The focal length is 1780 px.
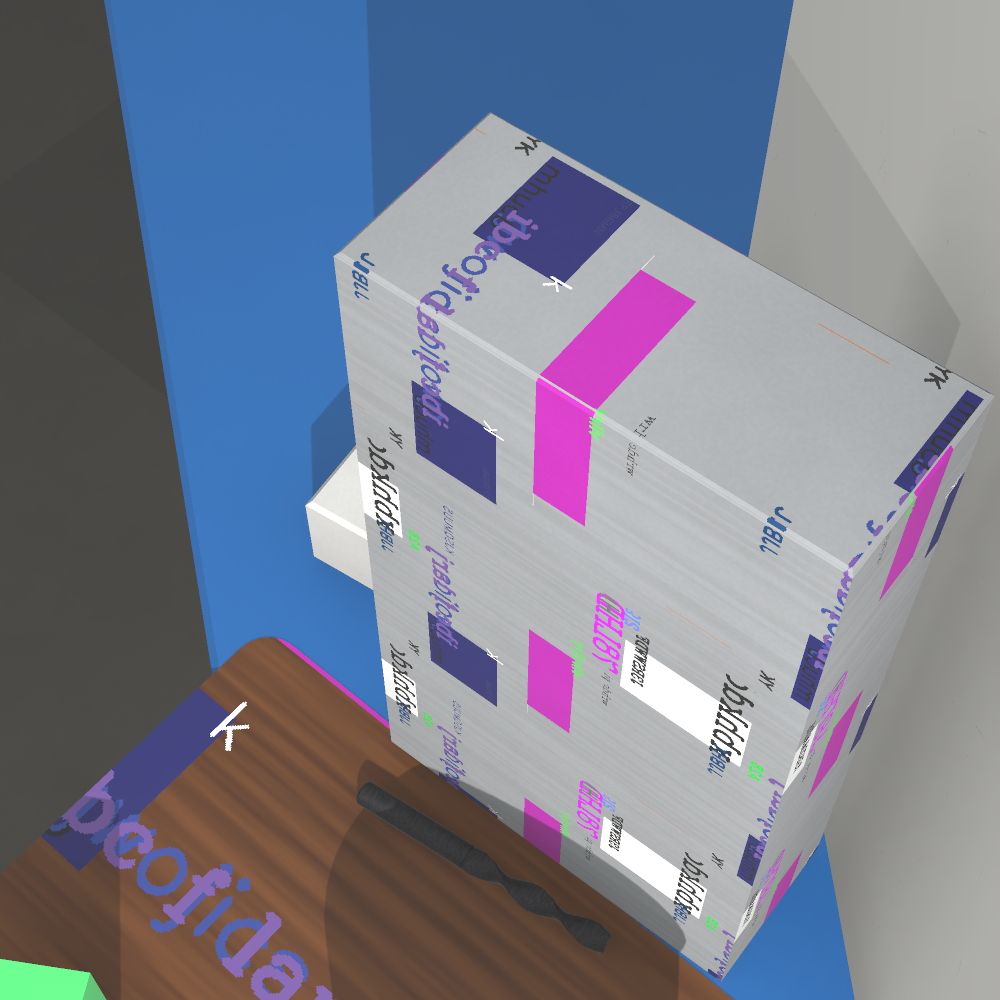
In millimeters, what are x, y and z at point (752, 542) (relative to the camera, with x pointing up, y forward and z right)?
(-6, 254, 36)

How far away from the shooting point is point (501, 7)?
0.56m

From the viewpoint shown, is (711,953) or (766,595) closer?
(766,595)

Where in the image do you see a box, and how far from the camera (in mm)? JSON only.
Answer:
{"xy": [633, 525], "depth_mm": 273}

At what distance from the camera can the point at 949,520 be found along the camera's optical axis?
0.969ft

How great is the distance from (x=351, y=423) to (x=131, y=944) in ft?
0.49

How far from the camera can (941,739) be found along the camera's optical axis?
0.31 metres

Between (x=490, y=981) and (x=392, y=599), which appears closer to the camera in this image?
(x=392, y=599)

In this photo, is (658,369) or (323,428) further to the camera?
(323,428)

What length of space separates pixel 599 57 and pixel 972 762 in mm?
317

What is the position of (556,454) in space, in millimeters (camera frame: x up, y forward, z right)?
(7, 273, 9)

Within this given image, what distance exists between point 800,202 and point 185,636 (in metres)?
0.90

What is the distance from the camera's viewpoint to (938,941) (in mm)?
318

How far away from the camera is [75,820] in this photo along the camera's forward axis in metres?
0.41

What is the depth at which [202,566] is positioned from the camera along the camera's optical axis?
449 millimetres

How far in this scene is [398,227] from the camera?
277 millimetres

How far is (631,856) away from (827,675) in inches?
4.40

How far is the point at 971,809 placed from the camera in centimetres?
29.3
